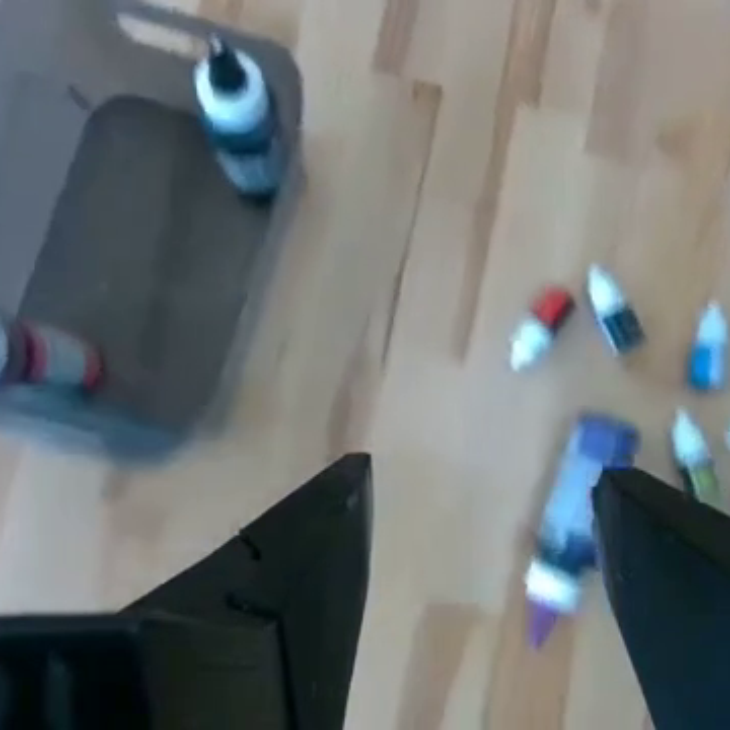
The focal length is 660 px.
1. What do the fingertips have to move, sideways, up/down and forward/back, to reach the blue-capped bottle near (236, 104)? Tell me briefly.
About 90 mm left, 67 mm up and 193 mm forward.
